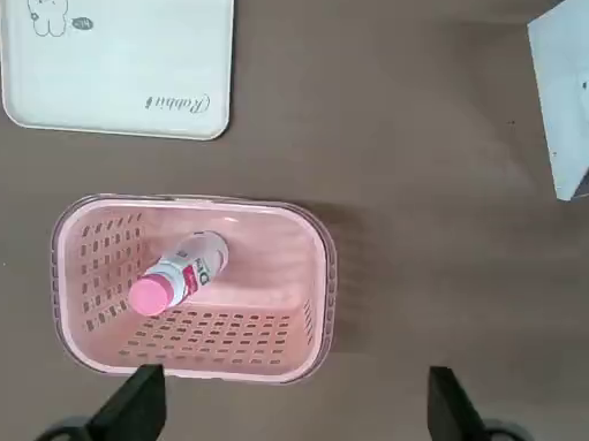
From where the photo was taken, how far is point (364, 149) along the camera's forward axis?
2.001 feet

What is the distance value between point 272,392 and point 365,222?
0.292m

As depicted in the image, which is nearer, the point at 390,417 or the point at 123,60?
the point at 123,60

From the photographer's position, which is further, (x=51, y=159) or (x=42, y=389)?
(x=42, y=389)

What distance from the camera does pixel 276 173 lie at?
2.048ft

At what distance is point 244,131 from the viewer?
0.619m

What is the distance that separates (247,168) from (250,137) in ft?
0.140

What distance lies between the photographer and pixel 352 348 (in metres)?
0.652

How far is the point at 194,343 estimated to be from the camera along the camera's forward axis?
55.7 cm

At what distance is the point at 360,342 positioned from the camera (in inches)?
25.59

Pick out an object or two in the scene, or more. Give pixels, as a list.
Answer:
- basket (311, 290)

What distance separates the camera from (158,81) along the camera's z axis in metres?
0.616

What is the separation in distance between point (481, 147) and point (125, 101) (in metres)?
0.490

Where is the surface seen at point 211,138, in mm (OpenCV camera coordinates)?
(-112, -112, 622)

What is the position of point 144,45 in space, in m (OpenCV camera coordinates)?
(-0.199, -0.234, 0.611)

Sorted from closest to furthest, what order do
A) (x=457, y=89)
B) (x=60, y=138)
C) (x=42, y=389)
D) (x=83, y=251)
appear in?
(x=83, y=251) → (x=457, y=89) → (x=60, y=138) → (x=42, y=389)

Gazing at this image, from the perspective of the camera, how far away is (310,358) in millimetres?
474

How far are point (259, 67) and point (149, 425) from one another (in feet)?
1.783
